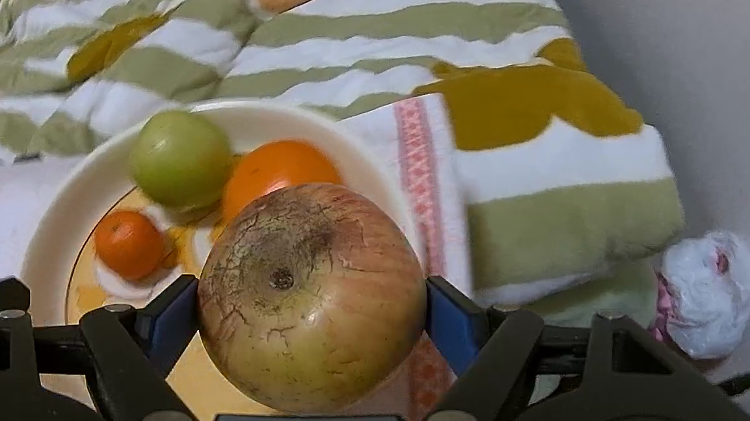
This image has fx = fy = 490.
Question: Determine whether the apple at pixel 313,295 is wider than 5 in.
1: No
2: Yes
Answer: 1

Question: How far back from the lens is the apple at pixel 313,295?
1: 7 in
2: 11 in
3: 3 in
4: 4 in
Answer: 4

